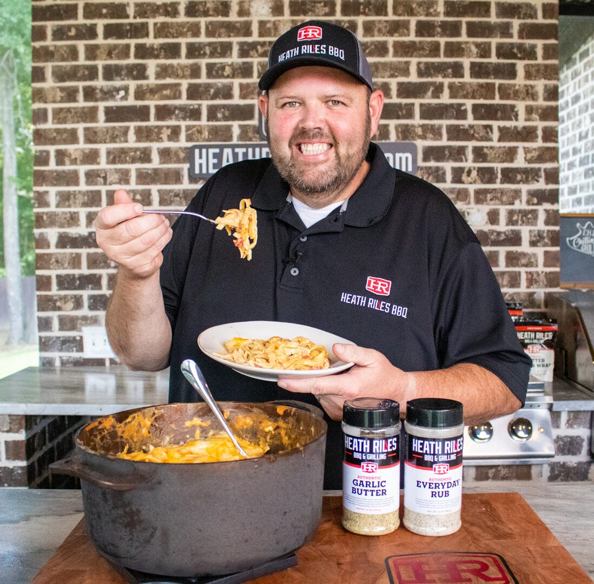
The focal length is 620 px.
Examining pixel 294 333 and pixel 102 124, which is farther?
pixel 102 124

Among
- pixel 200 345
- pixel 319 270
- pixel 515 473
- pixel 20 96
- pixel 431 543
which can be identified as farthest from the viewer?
pixel 20 96

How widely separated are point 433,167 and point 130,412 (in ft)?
7.01

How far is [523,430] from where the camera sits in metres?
2.48

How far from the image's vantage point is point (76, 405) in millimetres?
2320

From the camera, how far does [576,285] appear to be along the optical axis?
3.00 meters

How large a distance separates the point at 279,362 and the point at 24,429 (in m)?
1.54

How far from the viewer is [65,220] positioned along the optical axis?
290cm

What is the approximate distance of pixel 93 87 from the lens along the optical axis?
2881 millimetres

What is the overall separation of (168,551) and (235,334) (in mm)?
736

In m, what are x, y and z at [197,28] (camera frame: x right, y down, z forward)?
(-0.45, -1.20, 2.84)

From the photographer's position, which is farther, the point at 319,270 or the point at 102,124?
the point at 102,124

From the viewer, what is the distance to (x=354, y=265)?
1.66 meters

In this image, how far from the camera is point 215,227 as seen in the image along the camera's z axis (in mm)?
1808

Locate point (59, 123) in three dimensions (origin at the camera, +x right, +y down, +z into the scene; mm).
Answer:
(-1103, -786, 2889)

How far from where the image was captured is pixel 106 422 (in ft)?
3.56

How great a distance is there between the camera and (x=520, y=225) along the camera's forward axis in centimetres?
290

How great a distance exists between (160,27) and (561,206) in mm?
2120

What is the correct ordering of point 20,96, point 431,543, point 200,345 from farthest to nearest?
point 20,96, point 200,345, point 431,543

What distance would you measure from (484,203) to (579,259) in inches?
22.3

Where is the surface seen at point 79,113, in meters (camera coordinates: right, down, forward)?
(-1.01, -0.83, 2.88)

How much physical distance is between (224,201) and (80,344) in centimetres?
143
